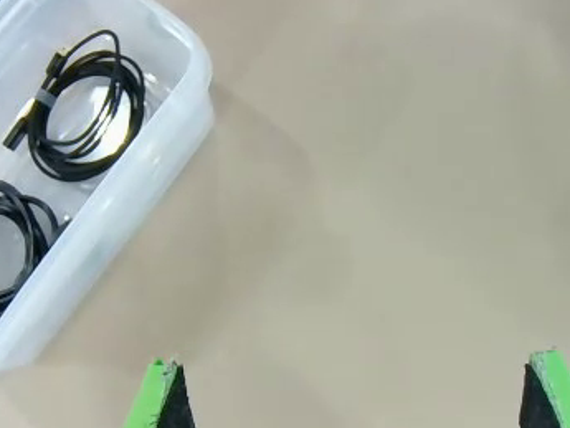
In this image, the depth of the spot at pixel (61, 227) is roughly 508 mm.
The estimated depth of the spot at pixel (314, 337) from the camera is 472 mm.
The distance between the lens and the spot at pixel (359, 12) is 532 mm.
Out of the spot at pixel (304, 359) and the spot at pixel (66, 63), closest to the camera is the spot at pixel (304, 359).
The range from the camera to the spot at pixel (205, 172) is 519 mm.
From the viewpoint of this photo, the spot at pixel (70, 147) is 534 mm away.
